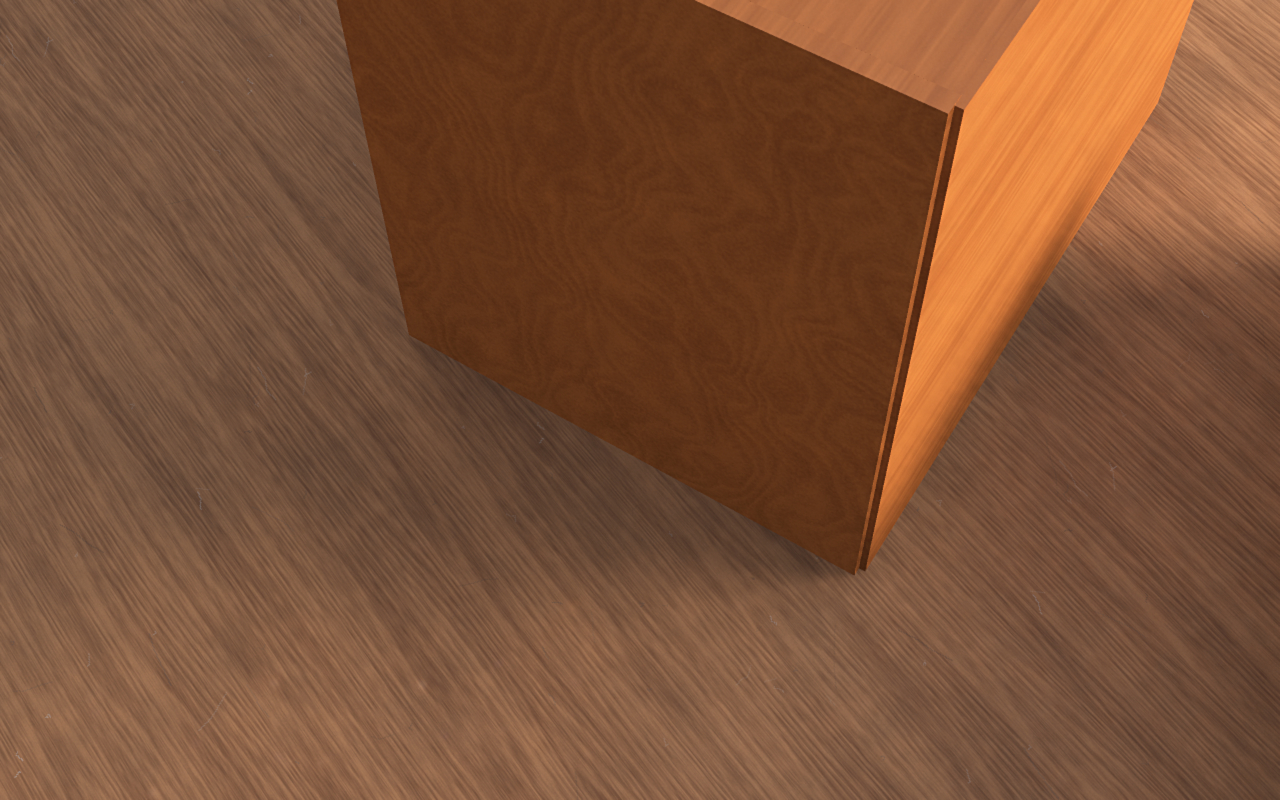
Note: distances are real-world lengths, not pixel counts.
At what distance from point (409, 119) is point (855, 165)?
0.765ft

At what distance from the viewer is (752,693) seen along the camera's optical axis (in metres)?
0.838

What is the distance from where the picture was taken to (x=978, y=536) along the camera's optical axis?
880 mm

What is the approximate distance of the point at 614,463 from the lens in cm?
90.4

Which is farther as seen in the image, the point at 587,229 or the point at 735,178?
the point at 587,229

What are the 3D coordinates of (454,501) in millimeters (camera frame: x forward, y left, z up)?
(894, 93, -51)

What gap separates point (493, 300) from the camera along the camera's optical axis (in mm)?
862

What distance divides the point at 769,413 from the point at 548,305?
0.389 feet

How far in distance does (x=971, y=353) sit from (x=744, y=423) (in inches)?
4.62

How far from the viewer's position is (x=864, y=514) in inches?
32.19

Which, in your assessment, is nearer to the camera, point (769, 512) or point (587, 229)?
point (587, 229)

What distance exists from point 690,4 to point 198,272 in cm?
44.5

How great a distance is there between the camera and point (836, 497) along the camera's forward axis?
820 millimetres

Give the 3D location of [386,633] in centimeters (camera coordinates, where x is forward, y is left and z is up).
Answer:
(85.6, 12.1, -11.2)

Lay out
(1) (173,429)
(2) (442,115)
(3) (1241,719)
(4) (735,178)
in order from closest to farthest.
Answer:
(4) (735,178) → (2) (442,115) → (3) (1241,719) → (1) (173,429)

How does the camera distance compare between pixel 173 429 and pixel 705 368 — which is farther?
pixel 173 429

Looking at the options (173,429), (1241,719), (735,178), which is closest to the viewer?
(735,178)

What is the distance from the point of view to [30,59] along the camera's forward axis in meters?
1.053

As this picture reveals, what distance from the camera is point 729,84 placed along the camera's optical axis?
2.081 ft

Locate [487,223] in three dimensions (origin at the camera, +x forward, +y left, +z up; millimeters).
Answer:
(808, 69, 80)

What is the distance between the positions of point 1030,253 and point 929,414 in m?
0.105

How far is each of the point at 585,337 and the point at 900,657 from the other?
0.696 feet

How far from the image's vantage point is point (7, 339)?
3.112ft
